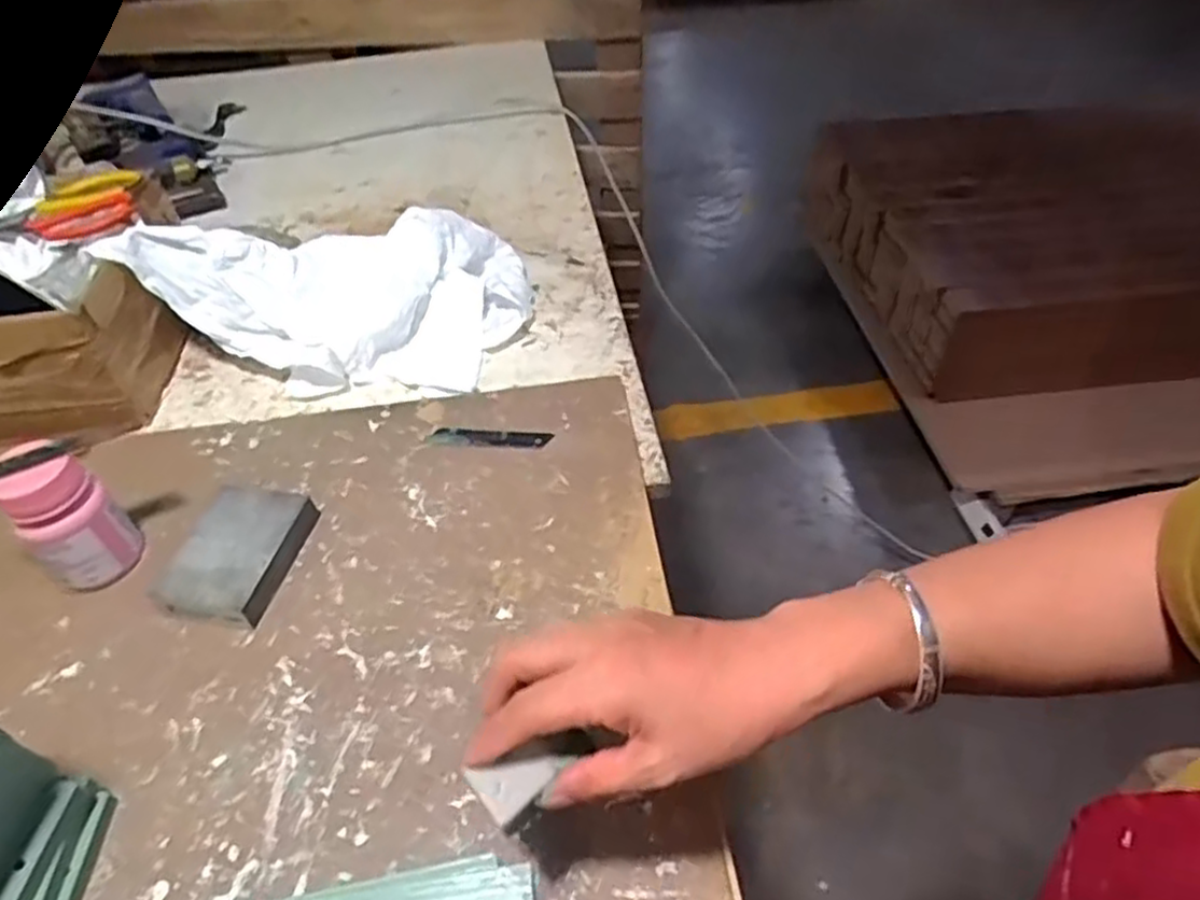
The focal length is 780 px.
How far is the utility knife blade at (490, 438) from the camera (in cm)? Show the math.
Opposite edges: (429, 435), (550, 441)
Physical size ≈ 9.8 cm
Size in the image = √((550 - 429)² + (441 - 435)²) = 121 px
Distance = focal length · physical size / size in the image = 780 · 9.8 / 121 = 63.2 cm
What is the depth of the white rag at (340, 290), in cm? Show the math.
Opposite edges: (94, 254), (511, 245)
Physical size ≈ 39.2 cm
Size in the image = √((511 - 94)² + (254 - 245)²) = 417 px
Distance = focal length · physical size / size in the image = 780 · 39.2 / 417 = 73.3 cm
